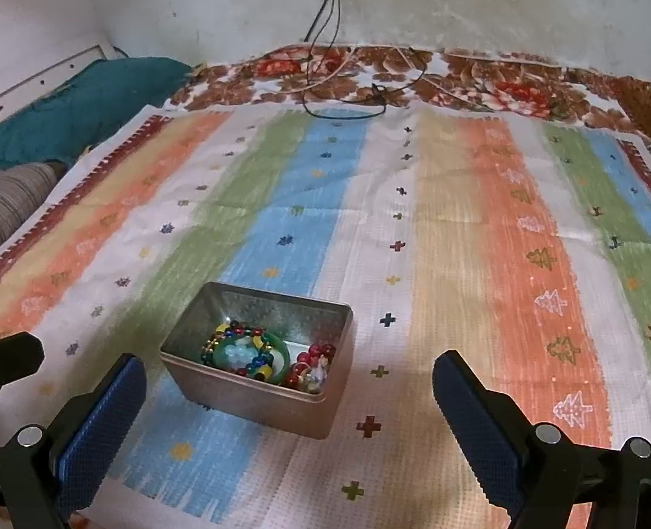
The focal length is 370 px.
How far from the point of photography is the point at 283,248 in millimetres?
461

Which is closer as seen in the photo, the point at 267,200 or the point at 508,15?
the point at 267,200

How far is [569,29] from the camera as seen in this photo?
73.9 centimetres

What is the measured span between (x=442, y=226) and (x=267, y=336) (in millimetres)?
262

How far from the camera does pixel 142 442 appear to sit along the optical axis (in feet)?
0.877

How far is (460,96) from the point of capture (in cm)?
79.3

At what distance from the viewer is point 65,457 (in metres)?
0.059

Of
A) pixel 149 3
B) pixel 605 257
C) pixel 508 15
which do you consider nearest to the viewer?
pixel 605 257

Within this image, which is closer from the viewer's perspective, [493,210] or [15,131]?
[493,210]

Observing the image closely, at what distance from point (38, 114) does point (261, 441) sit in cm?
99.3

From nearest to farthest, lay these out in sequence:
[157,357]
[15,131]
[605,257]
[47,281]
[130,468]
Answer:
[130,468]
[157,357]
[605,257]
[47,281]
[15,131]

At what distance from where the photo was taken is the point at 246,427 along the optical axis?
28.6 cm

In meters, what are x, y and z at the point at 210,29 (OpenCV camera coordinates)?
(-0.363, -0.770, 1.000)

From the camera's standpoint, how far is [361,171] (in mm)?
583

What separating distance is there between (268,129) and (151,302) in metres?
0.476

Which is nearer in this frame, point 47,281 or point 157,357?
point 157,357

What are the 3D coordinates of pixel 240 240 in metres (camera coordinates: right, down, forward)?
(-0.111, -0.031, 0.480)

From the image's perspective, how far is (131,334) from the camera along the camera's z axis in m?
0.363

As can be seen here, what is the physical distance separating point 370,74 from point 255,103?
0.319 meters

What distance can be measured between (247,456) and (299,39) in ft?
3.618

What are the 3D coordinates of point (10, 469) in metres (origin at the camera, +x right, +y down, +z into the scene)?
(-0.065, 0.045, 0.048)

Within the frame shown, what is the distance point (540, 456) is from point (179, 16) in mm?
1370

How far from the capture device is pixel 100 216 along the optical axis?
557 millimetres
